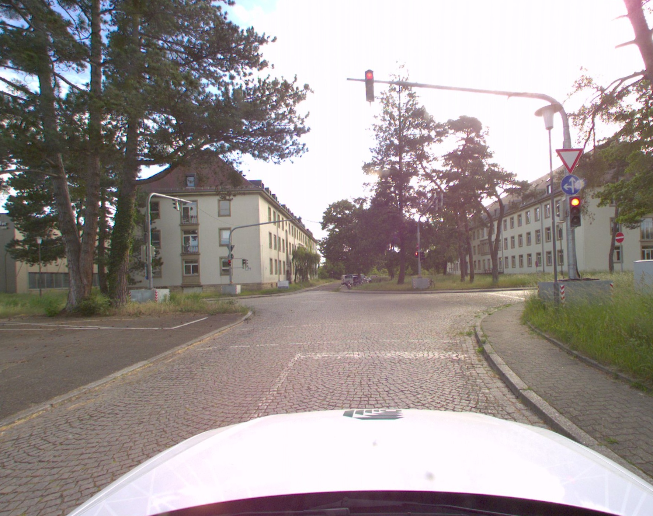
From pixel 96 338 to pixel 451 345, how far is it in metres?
9.37

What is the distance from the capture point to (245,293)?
35577mm

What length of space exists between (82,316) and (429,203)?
26.0m

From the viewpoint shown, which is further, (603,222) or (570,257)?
(570,257)

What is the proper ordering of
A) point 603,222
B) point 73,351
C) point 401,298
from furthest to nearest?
point 603,222 → point 401,298 → point 73,351

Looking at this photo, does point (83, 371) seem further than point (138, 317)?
No

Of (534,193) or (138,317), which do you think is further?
(534,193)

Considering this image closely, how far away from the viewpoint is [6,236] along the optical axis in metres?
46.7

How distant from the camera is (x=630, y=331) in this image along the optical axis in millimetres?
4793

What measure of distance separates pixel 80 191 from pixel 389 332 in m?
18.7

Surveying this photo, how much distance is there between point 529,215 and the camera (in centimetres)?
5542

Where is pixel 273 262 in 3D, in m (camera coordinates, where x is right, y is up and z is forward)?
(-7.00, -0.68, 50.85)

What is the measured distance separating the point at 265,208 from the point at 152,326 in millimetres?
35974

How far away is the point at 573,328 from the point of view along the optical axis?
6093 millimetres

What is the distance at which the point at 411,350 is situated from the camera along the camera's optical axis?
7.02m

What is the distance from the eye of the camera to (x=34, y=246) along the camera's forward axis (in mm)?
37168

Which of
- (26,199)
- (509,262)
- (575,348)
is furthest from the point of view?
(509,262)

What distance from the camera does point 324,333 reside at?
9.55 m

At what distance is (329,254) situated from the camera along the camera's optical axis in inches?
2029

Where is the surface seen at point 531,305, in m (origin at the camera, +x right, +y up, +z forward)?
(6.12, -1.38, 9.94)

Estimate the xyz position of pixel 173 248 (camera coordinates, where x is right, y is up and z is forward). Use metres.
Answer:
(-17.79, 1.02, 45.07)

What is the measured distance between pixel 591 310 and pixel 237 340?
8160 millimetres

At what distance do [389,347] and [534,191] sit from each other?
2561 centimetres
